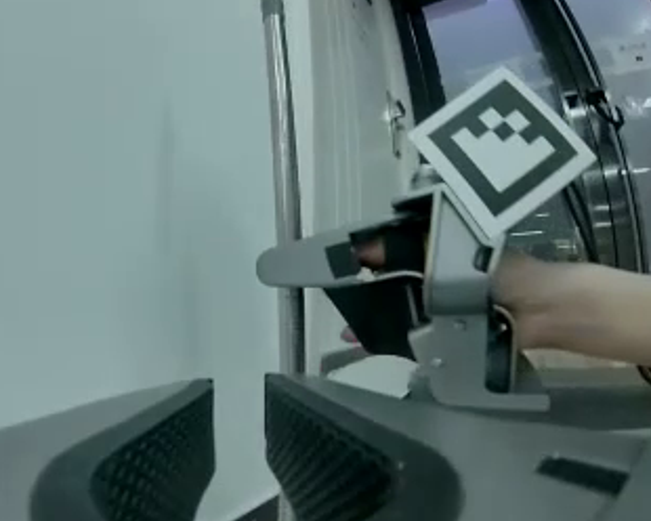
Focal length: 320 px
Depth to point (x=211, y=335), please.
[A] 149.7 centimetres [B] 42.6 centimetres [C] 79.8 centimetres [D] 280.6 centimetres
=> [B]
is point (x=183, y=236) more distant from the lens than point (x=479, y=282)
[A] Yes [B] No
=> [A]
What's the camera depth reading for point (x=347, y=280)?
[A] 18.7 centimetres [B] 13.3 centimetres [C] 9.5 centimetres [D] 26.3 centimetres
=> [A]
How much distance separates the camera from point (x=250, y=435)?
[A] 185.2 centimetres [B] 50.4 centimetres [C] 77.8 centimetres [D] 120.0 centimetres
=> [B]
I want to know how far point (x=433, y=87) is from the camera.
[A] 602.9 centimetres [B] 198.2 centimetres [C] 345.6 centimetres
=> [B]
